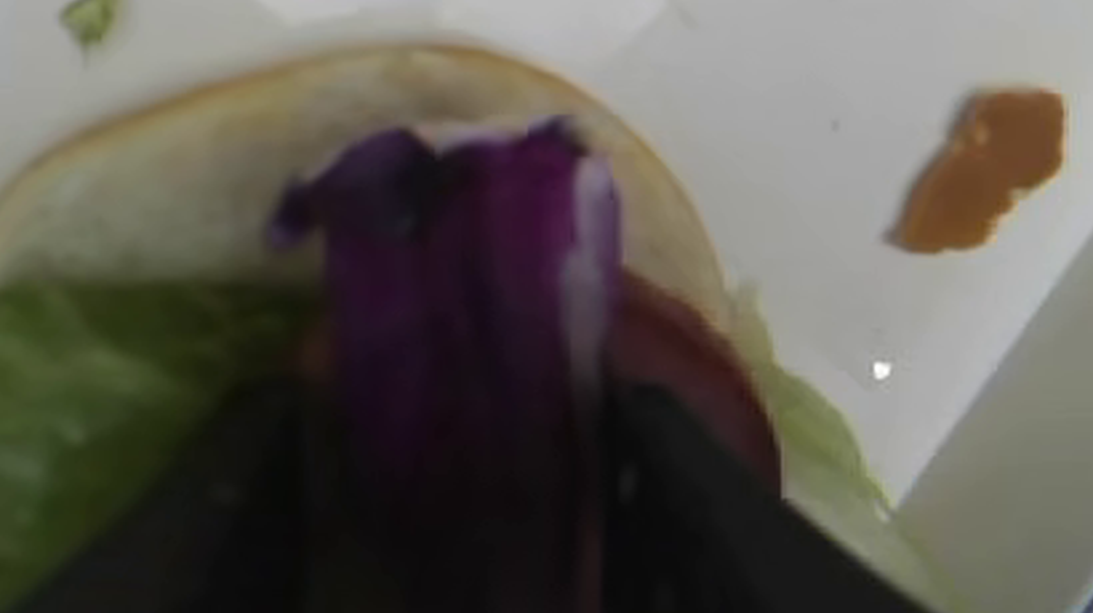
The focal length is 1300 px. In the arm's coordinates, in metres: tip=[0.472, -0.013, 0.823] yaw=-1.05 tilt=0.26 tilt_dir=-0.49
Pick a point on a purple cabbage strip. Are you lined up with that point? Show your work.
Purple cabbage strip: at (470, 403)
Spot straight below the gripper: (456, 482)
Offset right in the picture ~ -0.002 m
Offset up in the picture ~ 0.013 m
Picture right, in the arm's axes = (cos(yaw), sin(yaw)) = (cos(-1.05), sin(-1.05)) = (0.498, -0.867)
Picture up, in the arm's axes = (-sin(yaw), cos(yaw)) = (0.867, 0.498)
Move = offset right * picture right + offset up * picture up = -0.002 * (0.498, -0.867) + 0.013 * (0.867, 0.498) = (0.010, 0.008) m
Target = tip + move = (0.472, -0.013) + (0.010, 0.008) = (0.482, -0.005) m
Distance to move = sqrt(0.010**2 + 0.008**2) = 0.013 m
Lined up (within 0.02 m)? 0.013 < 0.02, so yes
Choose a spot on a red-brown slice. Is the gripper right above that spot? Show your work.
Red-brown slice: at (699, 377)
Spot straight below the gripper: (456, 482)
Offset right in the picture ~ 0.023 m
Offset up in the picture ~ 0.009 m
Picture right, in the arm's axes = (cos(yaw), sin(yaw)) = (cos(-1.05), sin(-1.05)) = (0.498, -0.867)
Picture up, in the arm's axes = (-sin(yaw), cos(yaw)) = (0.867, 0.498)
Move = offset right * picture right + offset up * picture up = 0.023 * (0.498, -0.867) + 0.009 * (0.867, 0.498) = (0.019, -0.015) m
Target = tip + move = (0.472, -0.013) + (0.019, -0.015) = (0.491, -0.028) m
Distance to move = sqrt(0.019**2 + (-0.015)**2) = 0.024 m
Lined up (within 0.02 m)? 0.024 >= 0.02, so no
